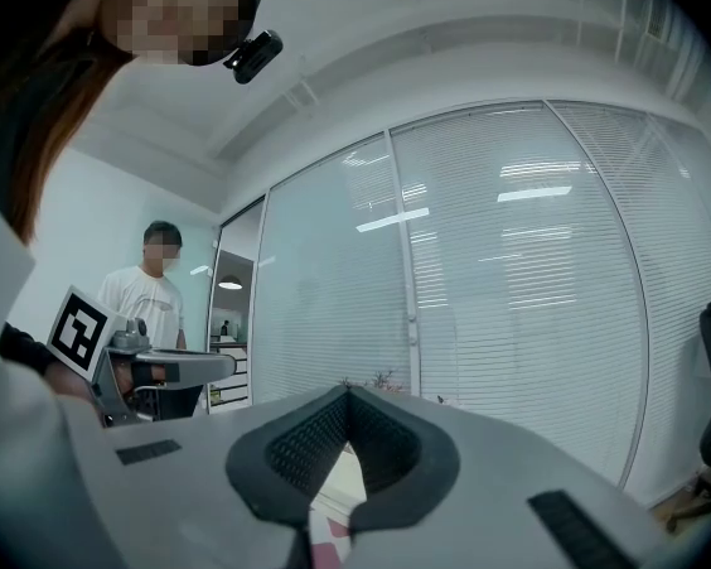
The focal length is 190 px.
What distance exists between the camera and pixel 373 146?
42.88 inches

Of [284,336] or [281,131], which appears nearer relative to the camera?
[284,336]

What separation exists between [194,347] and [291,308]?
132.4 cm

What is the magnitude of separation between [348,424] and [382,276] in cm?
80.4

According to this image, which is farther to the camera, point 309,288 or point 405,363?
point 309,288

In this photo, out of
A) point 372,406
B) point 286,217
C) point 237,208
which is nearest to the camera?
point 372,406

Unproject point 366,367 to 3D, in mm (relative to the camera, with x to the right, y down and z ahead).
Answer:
(49, 375, 814)

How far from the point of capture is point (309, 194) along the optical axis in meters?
1.244

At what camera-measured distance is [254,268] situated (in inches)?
52.87

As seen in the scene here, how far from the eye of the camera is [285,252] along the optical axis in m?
1.211

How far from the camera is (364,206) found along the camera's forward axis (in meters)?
1.009

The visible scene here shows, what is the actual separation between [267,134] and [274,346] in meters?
2.492

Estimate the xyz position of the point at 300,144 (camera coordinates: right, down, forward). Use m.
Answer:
(-0.490, -1.274, 1.479)

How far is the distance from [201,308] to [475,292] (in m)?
2.229

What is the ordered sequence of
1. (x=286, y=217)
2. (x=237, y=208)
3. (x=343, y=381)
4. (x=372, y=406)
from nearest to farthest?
(x=372, y=406), (x=343, y=381), (x=286, y=217), (x=237, y=208)

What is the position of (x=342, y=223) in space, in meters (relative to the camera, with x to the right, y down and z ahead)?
(-0.074, -0.342, 1.050)

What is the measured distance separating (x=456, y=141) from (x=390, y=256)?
0.758 metres

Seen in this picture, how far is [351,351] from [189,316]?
1693mm

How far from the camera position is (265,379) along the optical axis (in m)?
1.069

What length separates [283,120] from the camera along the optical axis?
5.954 ft

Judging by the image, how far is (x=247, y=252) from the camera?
2.089 m

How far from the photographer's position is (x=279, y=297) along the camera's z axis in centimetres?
115.1

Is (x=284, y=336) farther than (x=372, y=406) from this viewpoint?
Yes
